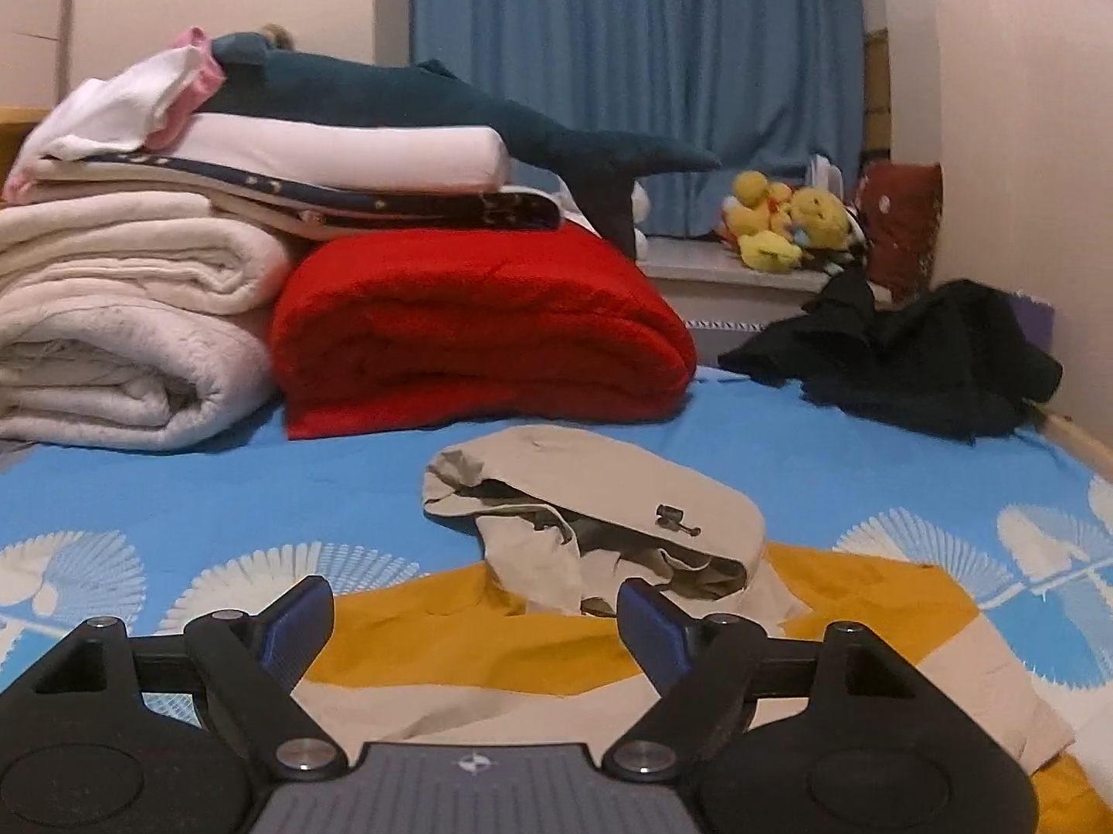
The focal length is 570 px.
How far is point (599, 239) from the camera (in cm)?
85.8
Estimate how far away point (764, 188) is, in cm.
131.5
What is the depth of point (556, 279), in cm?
69.0
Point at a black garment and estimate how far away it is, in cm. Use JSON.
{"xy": [948, 365], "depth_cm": 76.4}
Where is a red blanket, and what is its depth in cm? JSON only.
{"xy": [394, 330], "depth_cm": 70.5}
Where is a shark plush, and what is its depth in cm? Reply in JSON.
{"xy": [278, 83], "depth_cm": 75.9}
